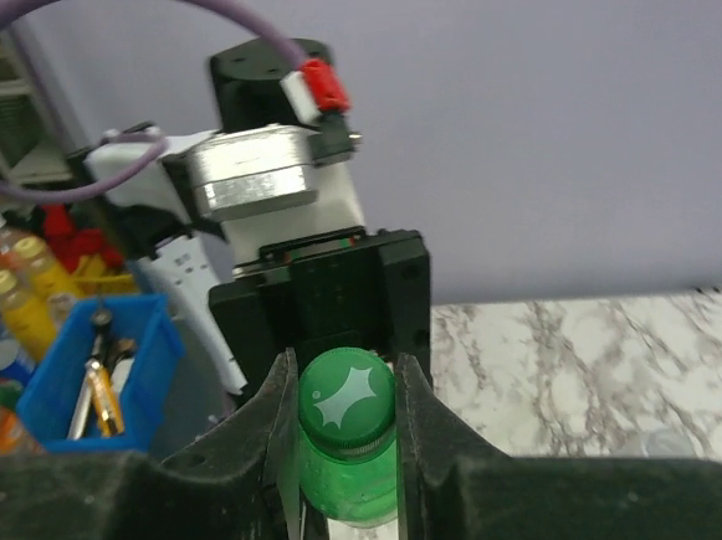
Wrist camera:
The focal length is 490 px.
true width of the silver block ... 0.027 meters
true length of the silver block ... 0.042 meters
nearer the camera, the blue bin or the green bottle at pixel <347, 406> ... the green bottle
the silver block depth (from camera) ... 0.166 meters
